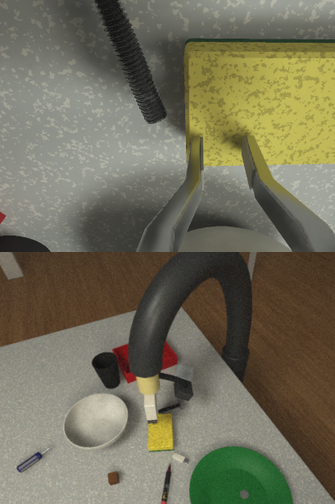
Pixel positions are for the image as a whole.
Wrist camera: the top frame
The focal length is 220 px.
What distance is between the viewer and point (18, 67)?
5.00 inches

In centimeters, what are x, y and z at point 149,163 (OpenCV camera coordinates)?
(-1.1, 2.5, 16.0)

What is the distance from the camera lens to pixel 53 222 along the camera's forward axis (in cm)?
20.4

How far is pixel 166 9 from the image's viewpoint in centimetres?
10.2

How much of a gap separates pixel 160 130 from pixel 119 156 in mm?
35

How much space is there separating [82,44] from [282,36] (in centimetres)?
10.0

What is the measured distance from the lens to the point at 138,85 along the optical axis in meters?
0.105

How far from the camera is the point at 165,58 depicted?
0.116m

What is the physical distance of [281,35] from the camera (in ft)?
0.335

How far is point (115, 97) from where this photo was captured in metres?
0.132

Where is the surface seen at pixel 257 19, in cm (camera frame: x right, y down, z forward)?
(4.4, -5.1, 9.9)

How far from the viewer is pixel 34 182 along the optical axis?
0.177 metres

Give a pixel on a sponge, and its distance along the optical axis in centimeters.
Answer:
(288, 97), 9.4 centimeters
